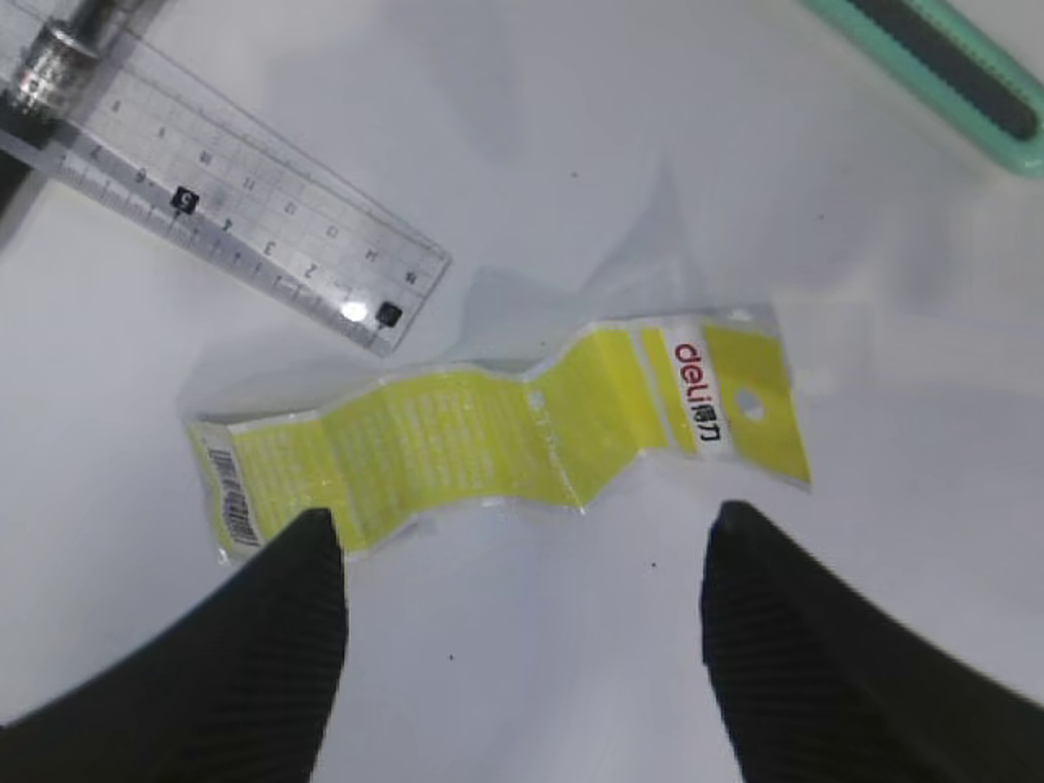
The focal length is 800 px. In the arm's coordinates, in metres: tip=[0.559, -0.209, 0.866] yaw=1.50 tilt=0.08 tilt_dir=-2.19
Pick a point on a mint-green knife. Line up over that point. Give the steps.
Mint-green knife: pixel (955, 84)
Spot straight below the gripper: (531, 383)
Error right in the image ≈ 0.086 m
Error up in the image ≈ 0.060 m
Image right, in the arm's axes = (cos(yaw), sin(yaw)) = (cos(1.50), sin(1.50)) = (0.071, 0.997)
Image up, in the arm's axes = (-sin(yaw), cos(yaw)) = (-0.997, 0.071)
Move = error right × image right + error up × image up = 0.086 × (0.071, 0.997) + 0.060 × (-0.997, 0.071) = (-0.054, 0.090) m
New position = tip + move = (0.559, -0.209) + (-0.054, 0.090) = (0.505, -0.119) m
Distance to move = √((-0.054)² + 0.090²) = 0.105 m
Lined up before moving (within 0.02 m)? 0.105 ≥ 0.02, so no
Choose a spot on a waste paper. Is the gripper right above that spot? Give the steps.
Waste paper: pixel (508, 431)
Spot straight below the gripper: (531, 383)
Error right in the image ≈ -0.005 m
Error up in the image ≈ -0.015 m
Image right, in the arm's axes = (cos(yaw), sin(yaw)) = (cos(1.50), sin(1.50)) = (0.071, 0.997)
Image up, in the arm's axes = (-sin(yaw), cos(yaw)) = (-0.997, 0.071)
Move = error right × image right + error up × image up = -0.005 × (0.071, 0.997) + (-0.015) × (-0.997, 0.071) = (0.015, -0.006) m
New position = tip + move = (0.559, -0.209) + (0.015, -0.006) = (0.574, -0.215) m
Distance to move = √(0.015² + (-0.006)²) = 0.016 m
Lined up (within 0.02 m)? 0.016 < 0.02, so yes
